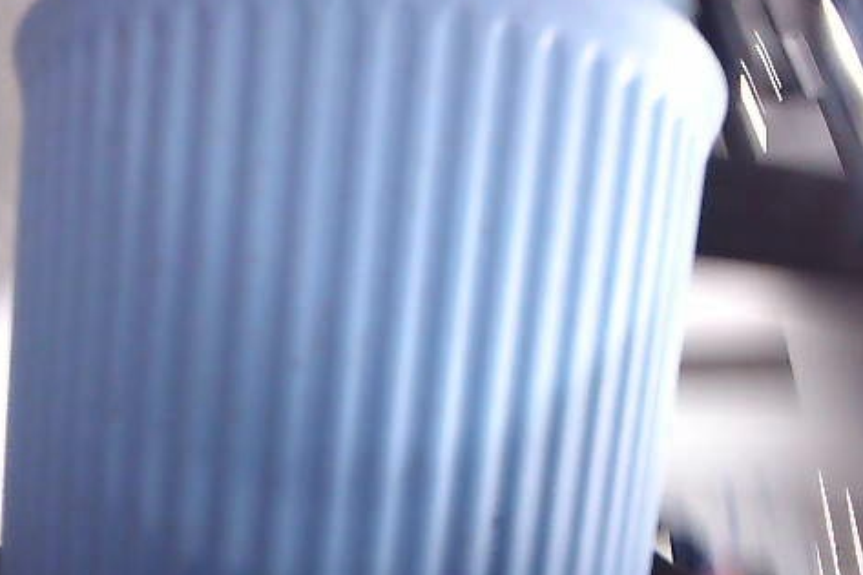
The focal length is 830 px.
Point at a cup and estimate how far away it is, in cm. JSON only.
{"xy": [349, 376], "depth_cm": 6.2}
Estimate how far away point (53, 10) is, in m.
0.07
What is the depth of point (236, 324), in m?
0.06
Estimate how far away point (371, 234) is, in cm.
6.2
